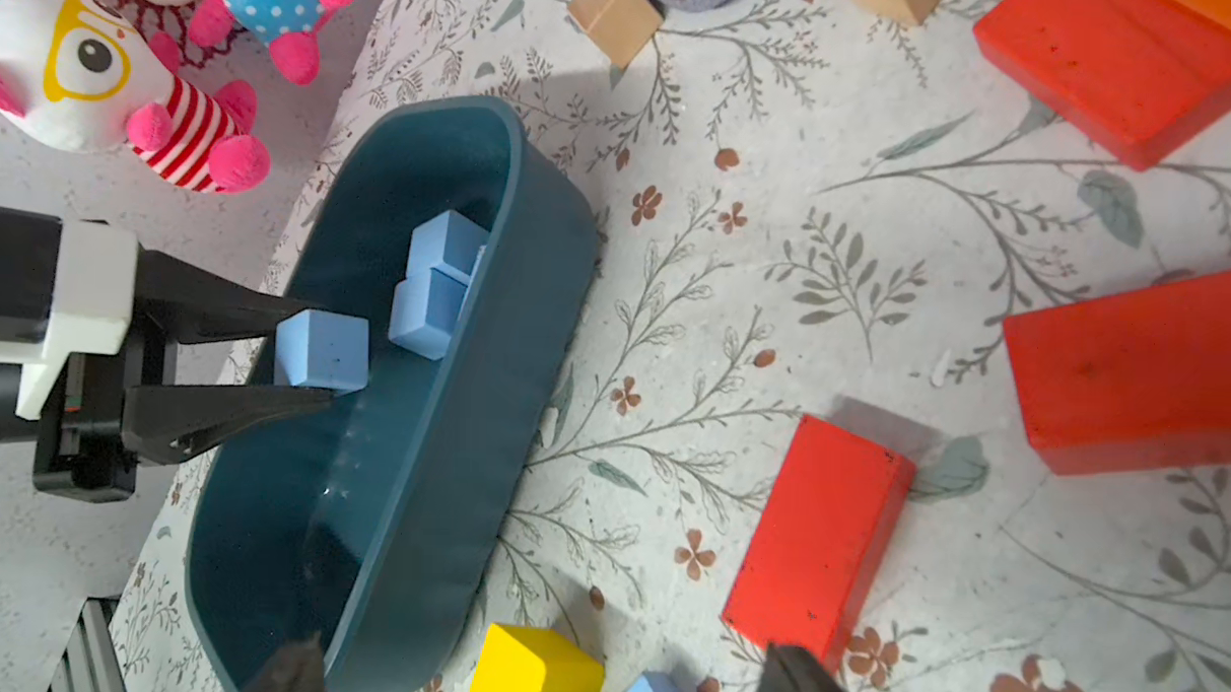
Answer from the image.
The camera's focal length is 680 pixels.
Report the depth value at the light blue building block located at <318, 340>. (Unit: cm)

28.1

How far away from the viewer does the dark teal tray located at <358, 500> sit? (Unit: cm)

36.6

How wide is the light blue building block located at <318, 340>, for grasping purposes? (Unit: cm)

3.7

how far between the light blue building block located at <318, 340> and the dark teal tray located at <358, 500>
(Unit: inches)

4.7

